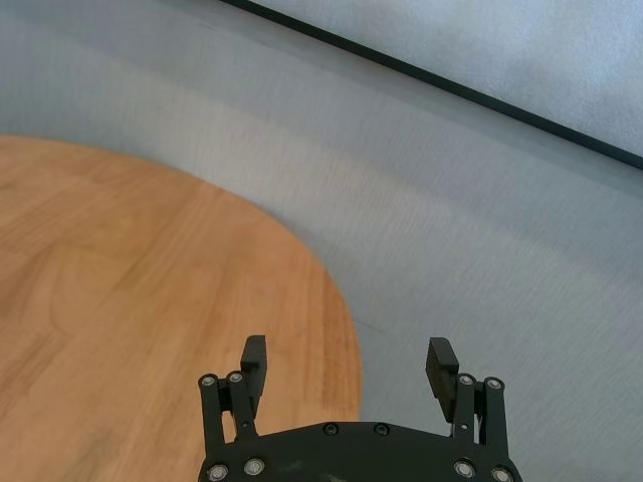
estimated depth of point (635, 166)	427 mm
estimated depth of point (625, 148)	422 mm
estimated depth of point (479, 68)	430 mm
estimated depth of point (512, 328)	562 mm
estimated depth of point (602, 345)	536 mm
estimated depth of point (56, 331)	293 mm
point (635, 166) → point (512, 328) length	256 mm
